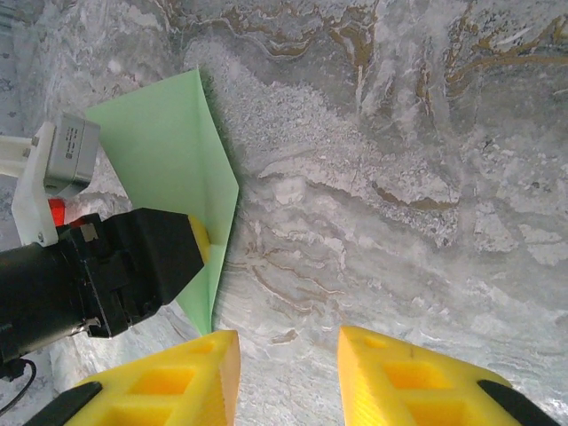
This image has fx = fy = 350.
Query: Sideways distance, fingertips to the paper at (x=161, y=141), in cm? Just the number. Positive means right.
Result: -10.0
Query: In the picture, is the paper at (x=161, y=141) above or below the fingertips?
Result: above
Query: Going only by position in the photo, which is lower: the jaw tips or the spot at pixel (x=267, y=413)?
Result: the spot at pixel (x=267, y=413)
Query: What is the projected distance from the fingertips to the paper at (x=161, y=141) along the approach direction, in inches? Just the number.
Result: 8.1
